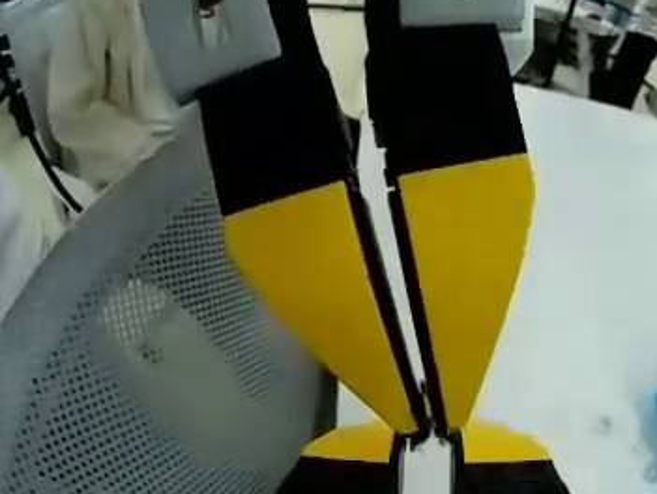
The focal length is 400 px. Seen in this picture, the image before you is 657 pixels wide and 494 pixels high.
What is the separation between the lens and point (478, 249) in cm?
6.3

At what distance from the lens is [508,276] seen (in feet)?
0.207

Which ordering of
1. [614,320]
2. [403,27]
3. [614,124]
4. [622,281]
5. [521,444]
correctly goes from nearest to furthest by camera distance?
[403,27], [521,444], [614,320], [622,281], [614,124]

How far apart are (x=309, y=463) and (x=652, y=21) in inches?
85.86

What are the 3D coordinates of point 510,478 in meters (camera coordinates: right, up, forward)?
(0.034, -0.049, 0.066)

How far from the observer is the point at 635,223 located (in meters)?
0.355

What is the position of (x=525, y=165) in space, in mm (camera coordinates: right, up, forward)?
(31, 13, 57)

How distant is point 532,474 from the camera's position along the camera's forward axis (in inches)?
2.58

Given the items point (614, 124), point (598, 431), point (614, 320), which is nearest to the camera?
point (598, 431)

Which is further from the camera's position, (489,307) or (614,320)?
(614,320)

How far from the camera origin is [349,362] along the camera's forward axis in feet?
0.242

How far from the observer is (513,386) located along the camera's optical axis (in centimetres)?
23.9

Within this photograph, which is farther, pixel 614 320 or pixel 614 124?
pixel 614 124

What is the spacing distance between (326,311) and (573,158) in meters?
0.513

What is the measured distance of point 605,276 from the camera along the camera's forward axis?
303 mm

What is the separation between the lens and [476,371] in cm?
7.0

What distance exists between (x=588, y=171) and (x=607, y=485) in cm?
39.7

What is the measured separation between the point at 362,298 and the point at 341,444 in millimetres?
42

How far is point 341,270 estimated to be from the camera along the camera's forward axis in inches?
2.71

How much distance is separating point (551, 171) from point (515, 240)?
0.441 metres

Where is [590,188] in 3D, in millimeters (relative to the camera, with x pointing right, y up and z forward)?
(313, 71, 399)

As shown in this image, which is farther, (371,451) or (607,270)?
(607,270)

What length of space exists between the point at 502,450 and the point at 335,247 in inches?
2.39
